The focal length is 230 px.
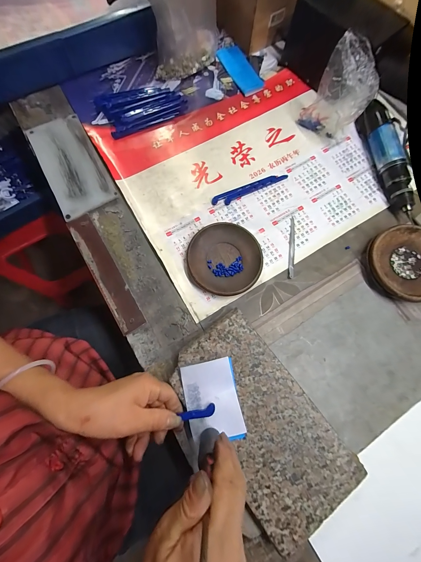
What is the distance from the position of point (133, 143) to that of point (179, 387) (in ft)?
1.38

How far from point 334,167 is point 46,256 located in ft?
3.52

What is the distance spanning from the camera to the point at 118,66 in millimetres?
446

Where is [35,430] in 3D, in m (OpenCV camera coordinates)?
(-0.162, 0.137, 0.214)

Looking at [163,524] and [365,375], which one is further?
[365,375]

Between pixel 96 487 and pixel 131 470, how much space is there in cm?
12.9

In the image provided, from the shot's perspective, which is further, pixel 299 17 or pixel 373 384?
pixel 299 17

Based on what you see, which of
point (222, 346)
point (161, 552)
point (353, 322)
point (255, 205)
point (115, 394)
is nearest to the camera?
point (161, 552)

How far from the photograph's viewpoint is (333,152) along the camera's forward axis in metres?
0.42

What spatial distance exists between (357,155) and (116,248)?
1.512ft

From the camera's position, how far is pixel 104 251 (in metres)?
0.36

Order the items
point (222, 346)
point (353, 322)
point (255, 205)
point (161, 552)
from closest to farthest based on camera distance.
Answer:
point (161, 552)
point (222, 346)
point (353, 322)
point (255, 205)

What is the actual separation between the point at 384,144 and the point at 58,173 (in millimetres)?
555

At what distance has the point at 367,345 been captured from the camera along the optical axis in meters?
0.35

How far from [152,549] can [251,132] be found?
55.9cm

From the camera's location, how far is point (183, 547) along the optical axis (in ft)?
0.58

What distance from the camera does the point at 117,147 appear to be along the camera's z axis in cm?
40.5

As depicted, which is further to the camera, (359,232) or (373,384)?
(359,232)

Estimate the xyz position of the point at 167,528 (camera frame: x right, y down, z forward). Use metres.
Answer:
(-0.034, 0.194, 0.190)

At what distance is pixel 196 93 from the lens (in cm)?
43.9

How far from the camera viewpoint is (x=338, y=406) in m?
0.33

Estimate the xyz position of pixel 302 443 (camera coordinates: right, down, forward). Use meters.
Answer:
(0.111, 0.197, 0.294)

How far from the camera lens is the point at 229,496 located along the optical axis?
0.638 feet
